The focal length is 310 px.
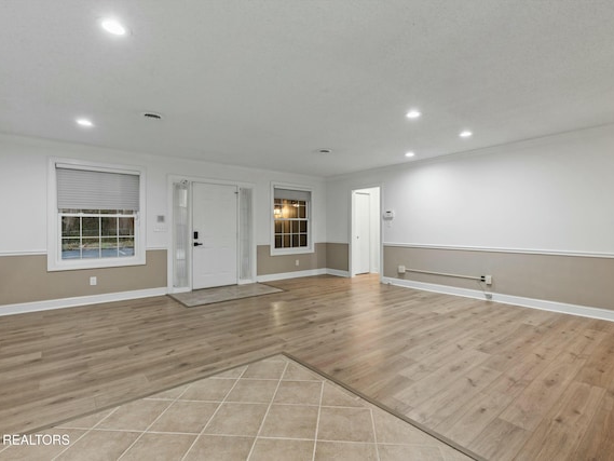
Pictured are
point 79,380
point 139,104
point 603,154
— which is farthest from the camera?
point 603,154

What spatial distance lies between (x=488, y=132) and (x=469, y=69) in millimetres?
1977

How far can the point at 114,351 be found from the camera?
3113mm

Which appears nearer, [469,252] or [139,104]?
[139,104]

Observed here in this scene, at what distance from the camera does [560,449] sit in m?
1.66

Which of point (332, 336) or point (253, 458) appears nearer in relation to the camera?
point (253, 458)

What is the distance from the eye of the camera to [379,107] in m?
3.26

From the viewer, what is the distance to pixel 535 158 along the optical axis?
14.5 ft

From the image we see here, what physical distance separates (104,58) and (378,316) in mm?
3916

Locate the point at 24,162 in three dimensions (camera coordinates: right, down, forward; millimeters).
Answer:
(-4001, -965, 4518)

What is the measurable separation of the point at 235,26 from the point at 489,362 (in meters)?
3.33

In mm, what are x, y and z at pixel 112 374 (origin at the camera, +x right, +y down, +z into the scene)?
(-1622, 1203, 2643)

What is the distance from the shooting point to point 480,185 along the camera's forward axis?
16.5 ft

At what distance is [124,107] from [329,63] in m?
2.30

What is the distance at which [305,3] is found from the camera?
5.74ft

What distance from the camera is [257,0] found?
5.67 ft

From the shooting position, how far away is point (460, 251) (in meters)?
5.31

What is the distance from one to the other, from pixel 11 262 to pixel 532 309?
745 cm

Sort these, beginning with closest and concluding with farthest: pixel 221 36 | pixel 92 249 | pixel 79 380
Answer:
pixel 221 36, pixel 79 380, pixel 92 249

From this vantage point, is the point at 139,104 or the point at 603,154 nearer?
the point at 139,104

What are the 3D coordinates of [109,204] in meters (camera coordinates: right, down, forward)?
(-3.20, -0.42, 5.13)

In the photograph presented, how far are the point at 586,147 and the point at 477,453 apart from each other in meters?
4.31

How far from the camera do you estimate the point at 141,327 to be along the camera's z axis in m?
3.82
